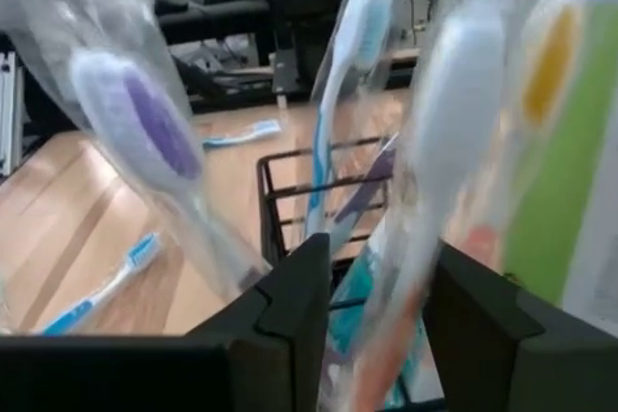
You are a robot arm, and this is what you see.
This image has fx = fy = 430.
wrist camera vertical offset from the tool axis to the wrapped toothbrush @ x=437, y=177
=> 1.2 in up
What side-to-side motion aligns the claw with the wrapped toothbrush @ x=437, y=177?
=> 0.3 in to the right
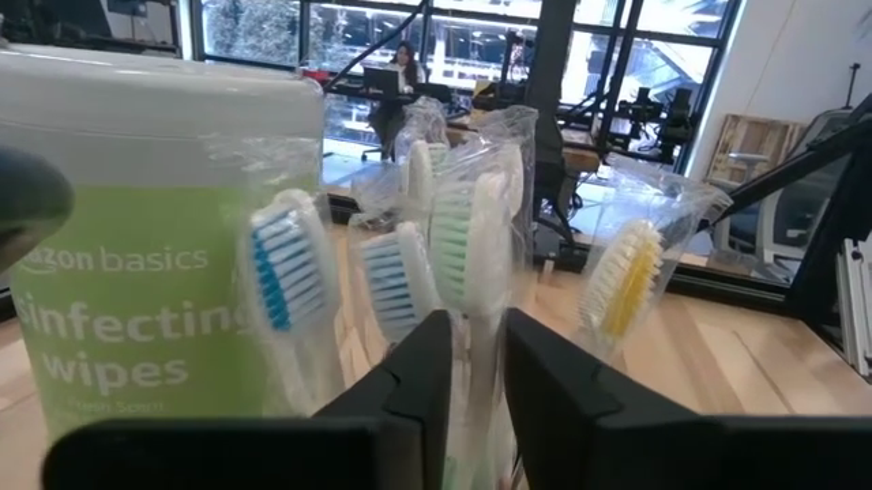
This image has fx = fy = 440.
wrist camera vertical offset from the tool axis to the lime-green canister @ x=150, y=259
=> 0.4 in up
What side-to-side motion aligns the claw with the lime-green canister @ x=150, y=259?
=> 3.7 in to the left
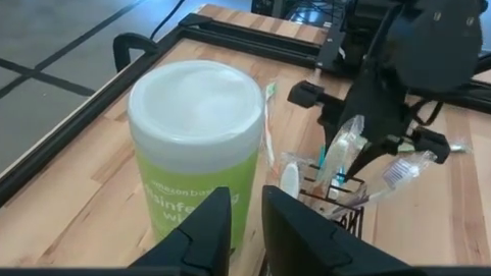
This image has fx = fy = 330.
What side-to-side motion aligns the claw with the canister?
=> 1.0 in to the left
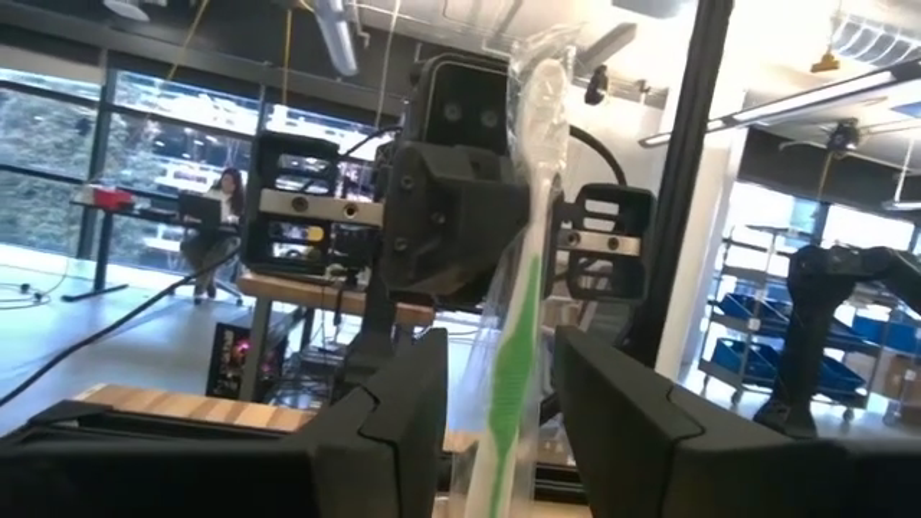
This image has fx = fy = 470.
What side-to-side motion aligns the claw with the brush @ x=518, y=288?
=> 0.2 in to the right
